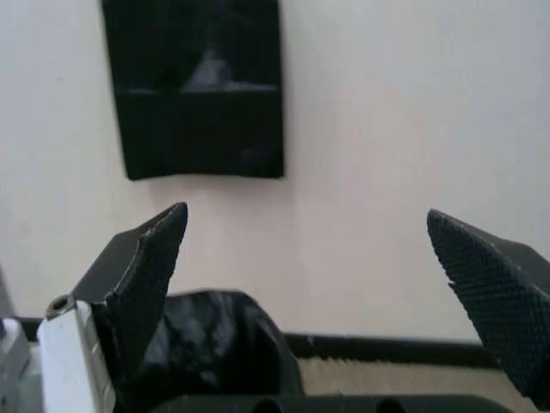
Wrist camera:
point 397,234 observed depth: 22.3 inches
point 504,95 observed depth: 18.7 inches
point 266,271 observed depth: 24.6 inches
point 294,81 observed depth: 20.0 inches
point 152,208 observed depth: 24.0 inches
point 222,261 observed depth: 24.9 inches
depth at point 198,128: 20.1 inches
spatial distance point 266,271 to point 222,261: 4.1 inches
